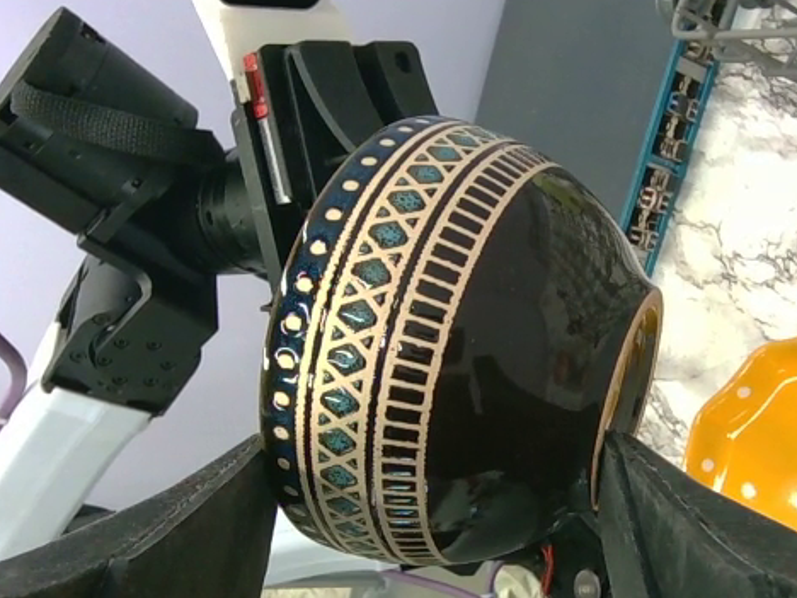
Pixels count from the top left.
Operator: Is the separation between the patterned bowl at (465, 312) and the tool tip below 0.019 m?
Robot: no
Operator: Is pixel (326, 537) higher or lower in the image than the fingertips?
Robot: lower
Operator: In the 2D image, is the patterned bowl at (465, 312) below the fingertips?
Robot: no
